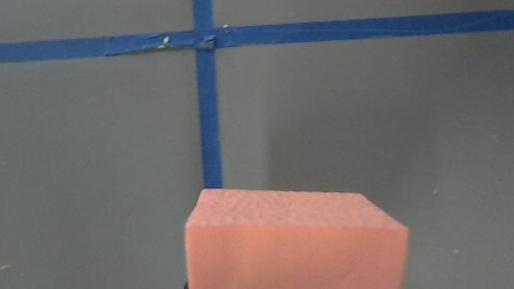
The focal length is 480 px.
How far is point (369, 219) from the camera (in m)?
0.134
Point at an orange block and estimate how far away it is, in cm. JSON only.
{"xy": [295, 274], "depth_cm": 12.5}
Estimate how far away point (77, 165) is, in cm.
24.2
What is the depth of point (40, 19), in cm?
23.8
